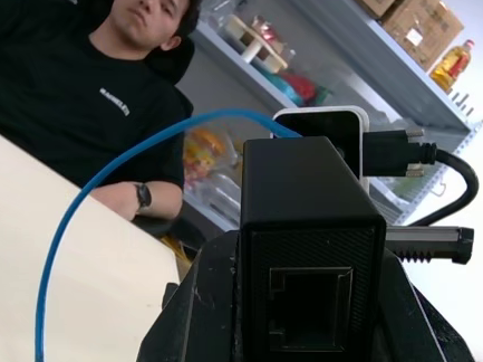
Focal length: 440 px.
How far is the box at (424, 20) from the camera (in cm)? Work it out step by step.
Real size ≈ 19.4 cm
Edge pixels: (400, 45), (443, 2)
Size in the image = √((443 − 400)² + (45 − 2)²) = 61 px
Depth = focal length × real size / size in the image = 440 × 19.4 / 61 = 139.9 cm
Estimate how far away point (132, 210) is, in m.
0.921
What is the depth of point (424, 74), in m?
1.450
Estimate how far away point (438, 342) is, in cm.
6.2
